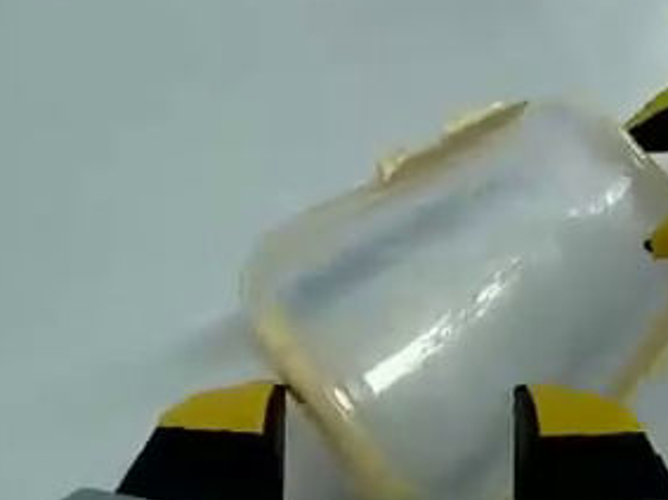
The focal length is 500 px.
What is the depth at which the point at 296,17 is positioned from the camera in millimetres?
296

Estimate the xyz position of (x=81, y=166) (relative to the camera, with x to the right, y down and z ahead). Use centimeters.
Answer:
(-12.4, -3.5, 22.0)

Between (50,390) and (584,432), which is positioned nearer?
(584,432)

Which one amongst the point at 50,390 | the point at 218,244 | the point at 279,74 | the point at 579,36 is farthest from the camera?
the point at 579,36

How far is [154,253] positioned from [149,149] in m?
0.056

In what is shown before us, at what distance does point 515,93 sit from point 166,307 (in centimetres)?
25.1

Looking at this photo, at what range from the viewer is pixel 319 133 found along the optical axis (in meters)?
0.255

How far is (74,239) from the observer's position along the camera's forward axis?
0.664ft

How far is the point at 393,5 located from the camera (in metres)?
0.323

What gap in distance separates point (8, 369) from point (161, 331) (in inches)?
2.81

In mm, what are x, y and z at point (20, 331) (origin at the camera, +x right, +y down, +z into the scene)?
(-132, 40, 179)

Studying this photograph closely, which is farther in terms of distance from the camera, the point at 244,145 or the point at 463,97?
the point at 463,97

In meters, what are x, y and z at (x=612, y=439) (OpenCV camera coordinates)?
(0.051, 0.040, 0.082)

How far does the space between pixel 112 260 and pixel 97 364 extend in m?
0.046

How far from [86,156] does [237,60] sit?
105 mm

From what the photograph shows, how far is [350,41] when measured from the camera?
0.969ft

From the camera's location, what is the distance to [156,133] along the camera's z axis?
0.236 meters

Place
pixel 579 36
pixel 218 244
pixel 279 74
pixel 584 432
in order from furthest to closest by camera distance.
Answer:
pixel 579 36 → pixel 279 74 → pixel 218 244 → pixel 584 432

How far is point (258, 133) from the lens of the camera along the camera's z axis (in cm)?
24.8

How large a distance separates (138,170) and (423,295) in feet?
0.473

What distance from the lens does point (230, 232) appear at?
22.0cm

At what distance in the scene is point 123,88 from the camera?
0.245 metres

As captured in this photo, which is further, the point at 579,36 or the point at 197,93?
the point at 579,36
